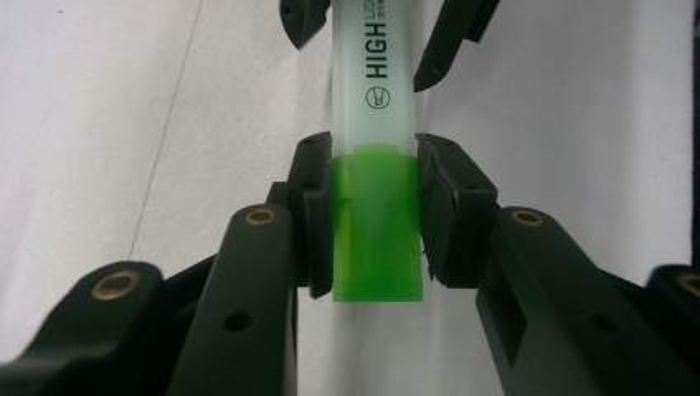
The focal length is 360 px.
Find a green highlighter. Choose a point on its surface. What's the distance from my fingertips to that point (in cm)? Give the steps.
Where the fingertips would meet: at (366, 182), depth ≈ 10.8 cm
Green highlighter: at (375, 172), depth ≈ 9.0 cm
Forward = object depth − fingertip depth = 9.0 − 10.8 = -1.8 cm
Right of the fingertips ≈ 0.2 cm
Down from the fingertips ≈ -0.2 cm
Straight-line distance = √(forward² + right² + down²) = √((-1.8)² + 0.2² + (-0.2)²) = 1.8 cm
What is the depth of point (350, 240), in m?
0.089
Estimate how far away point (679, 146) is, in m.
0.134
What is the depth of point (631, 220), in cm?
13.0
